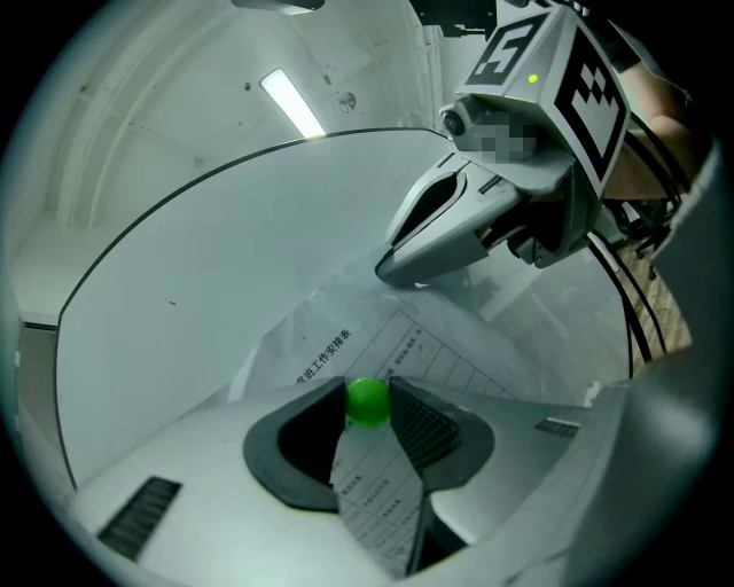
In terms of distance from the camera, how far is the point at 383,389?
0.336 ft

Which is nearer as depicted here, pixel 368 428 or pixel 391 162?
pixel 368 428

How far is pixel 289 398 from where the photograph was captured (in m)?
0.066

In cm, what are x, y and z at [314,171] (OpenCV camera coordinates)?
(-7.9, -18.2, 22.5)

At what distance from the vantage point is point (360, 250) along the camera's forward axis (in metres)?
0.155

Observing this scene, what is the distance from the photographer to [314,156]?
0.833ft

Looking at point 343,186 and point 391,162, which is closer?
point 343,186

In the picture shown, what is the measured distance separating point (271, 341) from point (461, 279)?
168 millimetres

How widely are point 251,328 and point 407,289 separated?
0.123 metres

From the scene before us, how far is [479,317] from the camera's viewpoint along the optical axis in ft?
0.437

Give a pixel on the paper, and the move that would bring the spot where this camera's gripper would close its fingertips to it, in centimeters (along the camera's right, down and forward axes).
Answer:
(345, 343), offset (-2.2, -1.9, 0.4)

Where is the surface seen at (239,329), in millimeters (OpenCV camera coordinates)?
(-94, 28, 110)

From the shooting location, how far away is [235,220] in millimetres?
163

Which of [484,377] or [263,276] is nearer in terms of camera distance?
[484,377]

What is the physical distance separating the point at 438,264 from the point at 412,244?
0.83 inches

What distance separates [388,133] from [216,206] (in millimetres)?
447

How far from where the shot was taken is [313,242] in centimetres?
15.5

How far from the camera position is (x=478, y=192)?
0.076m
